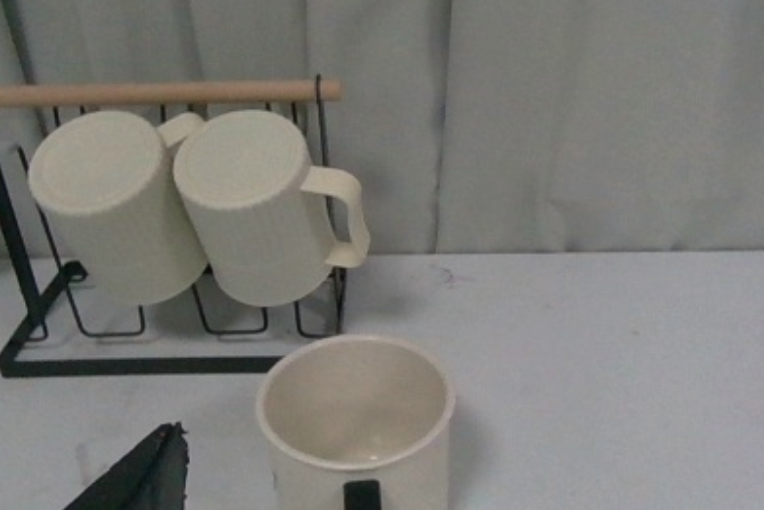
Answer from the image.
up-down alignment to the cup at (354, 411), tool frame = 22.1 centimetres down
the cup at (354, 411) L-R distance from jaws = 3.9 centimetres left
